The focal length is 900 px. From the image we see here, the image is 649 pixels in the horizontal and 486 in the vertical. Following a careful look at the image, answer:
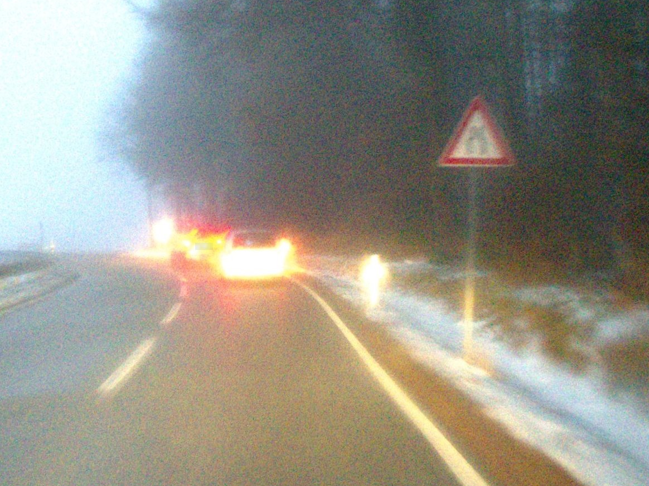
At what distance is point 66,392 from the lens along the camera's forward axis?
822 cm

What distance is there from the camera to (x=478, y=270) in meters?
23.9

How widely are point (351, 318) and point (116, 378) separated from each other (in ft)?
22.2

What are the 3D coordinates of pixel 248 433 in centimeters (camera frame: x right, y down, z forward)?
(-57, 137, 678)

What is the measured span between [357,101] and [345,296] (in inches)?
1036

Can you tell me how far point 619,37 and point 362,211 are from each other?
22656 millimetres

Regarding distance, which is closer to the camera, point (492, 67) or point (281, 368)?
point (281, 368)

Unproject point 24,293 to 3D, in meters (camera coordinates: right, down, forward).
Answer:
(-6.80, 1.09, 19.99)

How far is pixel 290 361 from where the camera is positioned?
10.5 meters

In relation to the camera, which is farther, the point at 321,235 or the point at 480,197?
the point at 321,235

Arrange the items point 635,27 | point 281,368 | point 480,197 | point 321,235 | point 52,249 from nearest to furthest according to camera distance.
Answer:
point 281,368 < point 635,27 < point 480,197 < point 52,249 < point 321,235

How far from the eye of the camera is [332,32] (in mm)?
43988

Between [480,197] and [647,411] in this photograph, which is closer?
[647,411]

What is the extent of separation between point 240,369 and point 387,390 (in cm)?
181

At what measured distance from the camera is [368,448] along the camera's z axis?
632 cm

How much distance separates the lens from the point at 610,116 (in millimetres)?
15815

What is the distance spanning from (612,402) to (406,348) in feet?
7.73

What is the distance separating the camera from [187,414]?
24.1 feet

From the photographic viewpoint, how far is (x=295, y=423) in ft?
23.3

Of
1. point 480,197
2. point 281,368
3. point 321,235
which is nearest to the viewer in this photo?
point 281,368

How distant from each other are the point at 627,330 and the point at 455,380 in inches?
188

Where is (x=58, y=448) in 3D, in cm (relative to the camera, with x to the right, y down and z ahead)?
(-187, 138, 624)

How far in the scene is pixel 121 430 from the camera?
6.81 meters
